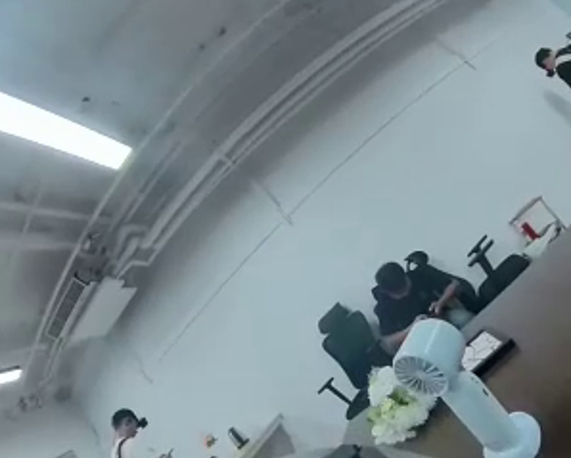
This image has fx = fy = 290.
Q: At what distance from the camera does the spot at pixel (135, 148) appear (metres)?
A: 2.22 m
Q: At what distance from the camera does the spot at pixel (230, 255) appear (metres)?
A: 3.11 m
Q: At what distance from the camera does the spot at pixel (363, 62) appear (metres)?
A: 3.00 m
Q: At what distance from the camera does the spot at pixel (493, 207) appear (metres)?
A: 2.24 m
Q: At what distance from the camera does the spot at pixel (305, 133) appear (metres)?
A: 3.05 m
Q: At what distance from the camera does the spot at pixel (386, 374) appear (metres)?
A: 0.45 m
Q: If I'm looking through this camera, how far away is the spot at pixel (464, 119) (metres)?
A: 2.49 m
